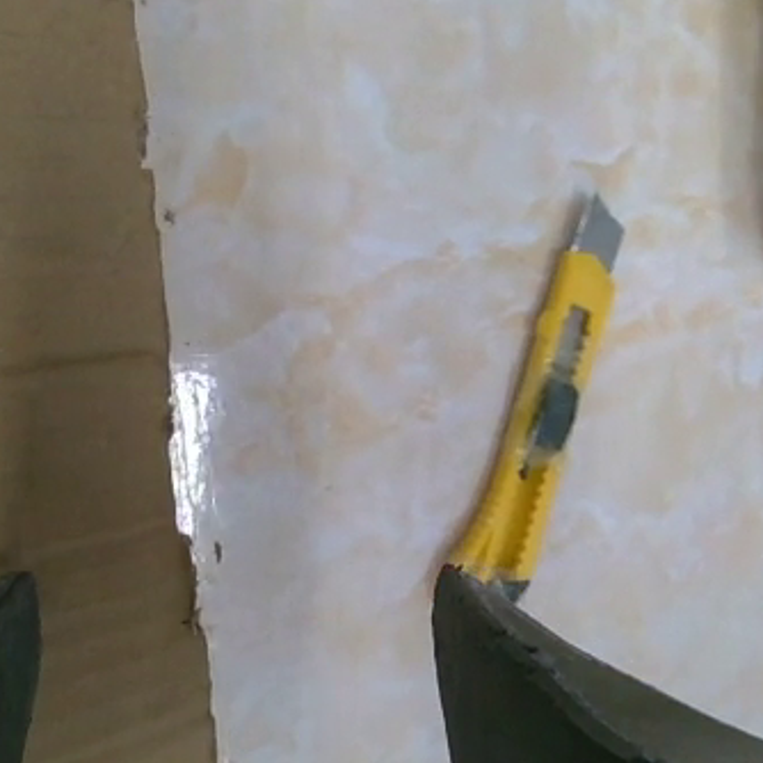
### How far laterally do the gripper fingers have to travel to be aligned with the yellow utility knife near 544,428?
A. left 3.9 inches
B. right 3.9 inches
B

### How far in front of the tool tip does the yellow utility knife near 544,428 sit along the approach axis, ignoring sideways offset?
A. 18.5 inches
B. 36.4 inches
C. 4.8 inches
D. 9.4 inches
C

